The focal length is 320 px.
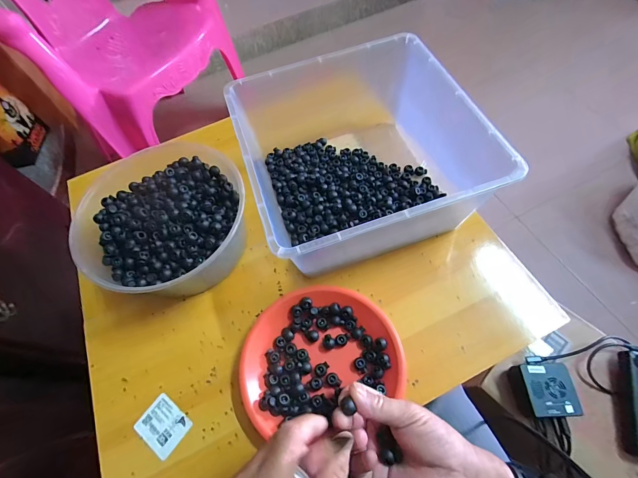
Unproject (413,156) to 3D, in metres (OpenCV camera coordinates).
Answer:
(0.164, -0.143, 0.552)

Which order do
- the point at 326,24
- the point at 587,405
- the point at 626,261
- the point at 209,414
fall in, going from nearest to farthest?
1. the point at 209,414
2. the point at 587,405
3. the point at 626,261
4. the point at 326,24

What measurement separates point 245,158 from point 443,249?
1.001ft

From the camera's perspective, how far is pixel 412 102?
514 mm

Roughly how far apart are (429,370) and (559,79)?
1858mm

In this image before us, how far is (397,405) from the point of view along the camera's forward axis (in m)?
0.289

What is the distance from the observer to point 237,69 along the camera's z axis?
1.082 m

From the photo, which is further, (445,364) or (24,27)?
(24,27)

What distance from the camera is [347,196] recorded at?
49.5 cm

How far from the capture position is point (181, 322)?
1.480 ft

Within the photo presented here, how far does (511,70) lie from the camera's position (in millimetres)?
1654

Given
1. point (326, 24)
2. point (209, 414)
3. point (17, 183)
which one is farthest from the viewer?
point (326, 24)

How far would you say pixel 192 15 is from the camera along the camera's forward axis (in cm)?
96.5

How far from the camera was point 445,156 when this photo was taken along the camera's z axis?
1.586ft

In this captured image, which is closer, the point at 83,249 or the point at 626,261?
the point at 83,249

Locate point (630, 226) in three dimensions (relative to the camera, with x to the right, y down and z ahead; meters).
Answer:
(0.850, -0.034, 0.868)

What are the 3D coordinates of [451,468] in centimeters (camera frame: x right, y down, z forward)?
(11.1, 19.3, 26.4)

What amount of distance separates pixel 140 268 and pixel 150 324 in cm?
9.4

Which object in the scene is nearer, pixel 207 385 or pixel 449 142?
pixel 207 385

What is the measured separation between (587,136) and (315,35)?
1449mm

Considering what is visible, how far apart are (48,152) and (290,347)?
4.419ft

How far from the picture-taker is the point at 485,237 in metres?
0.466

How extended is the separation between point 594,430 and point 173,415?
2.082ft
